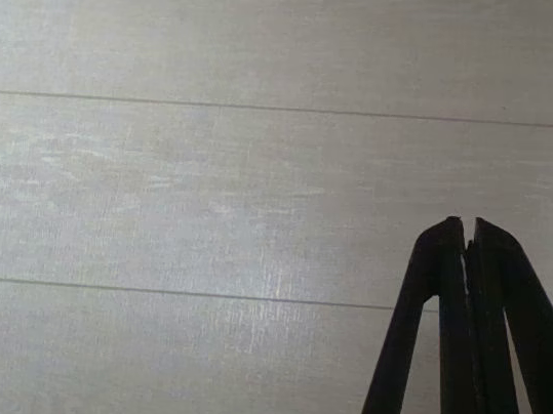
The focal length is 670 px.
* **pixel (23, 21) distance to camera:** 79 centimetres.
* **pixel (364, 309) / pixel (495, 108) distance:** 24 centimetres.
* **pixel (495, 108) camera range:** 66 centimetres.
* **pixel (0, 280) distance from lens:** 72 centimetres.
